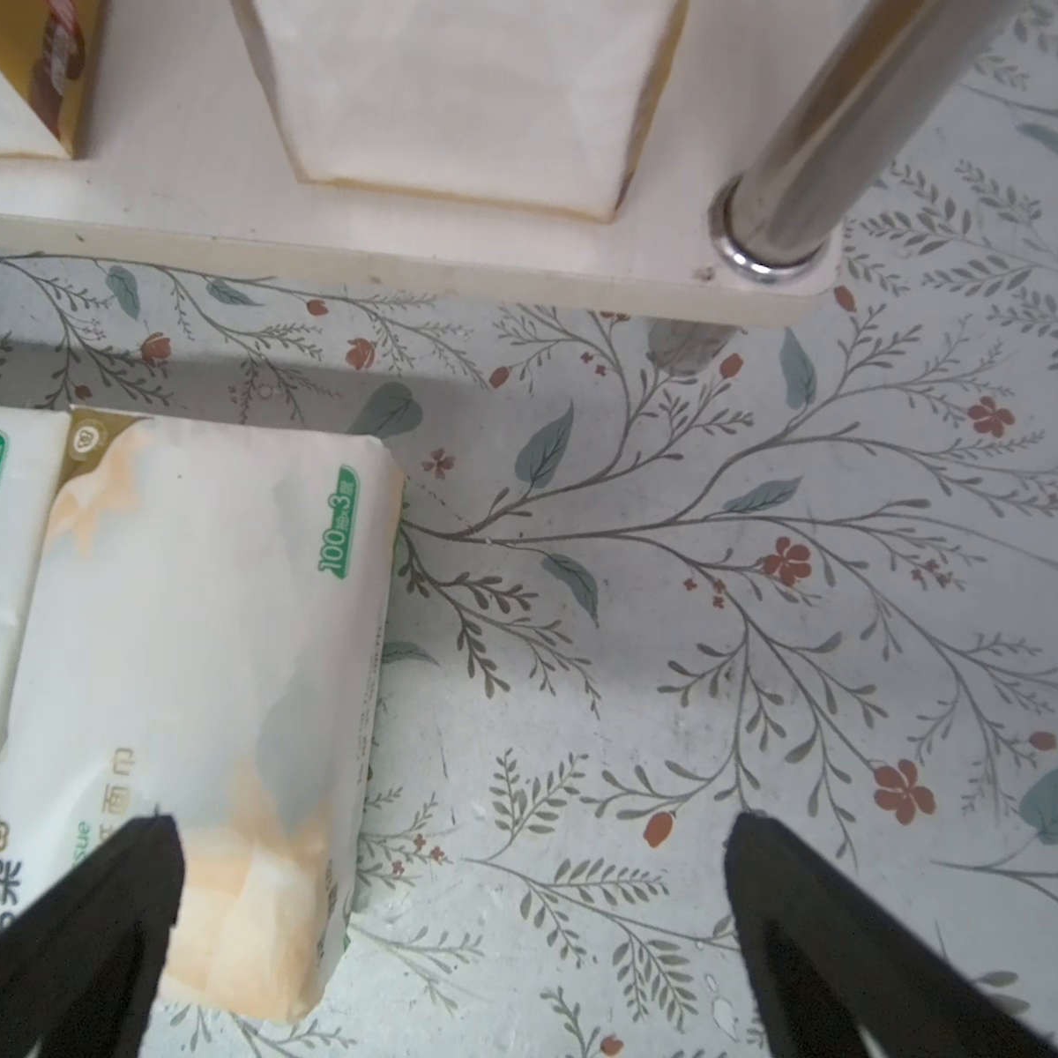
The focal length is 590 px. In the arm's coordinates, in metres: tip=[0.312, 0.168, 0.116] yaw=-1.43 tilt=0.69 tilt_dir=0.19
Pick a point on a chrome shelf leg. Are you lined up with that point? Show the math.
Chrome shelf leg: pixel (830, 137)
Going straight down, the gripper lands at: (468, 756)
Offset right in the picture ≈ 0.075 m
Offset up in the picture ≈ 0.125 m
Picture right, in the arm's axes = (cos(yaw), sin(yaw)) = (cos(-1.43), sin(-1.43)) = (0.140, -0.990)
Picture up, in the arm's axes = (-sin(yaw), cos(yaw)) = (0.990, 0.140)
Move = offset right · picture right + offset up · picture up = 0.075 · (0.140, -0.990) + 0.125 · (0.990, 0.140) = (0.134, -0.057) m
New position = tip + move = (0.312, 0.168) + (0.134, -0.057) = (0.446, 0.111) m
Distance to move = √(0.134² + (-0.057)²) = 0.146 m
Lined up (within 0.02 m)? 0.146 ≥ 0.02, so no
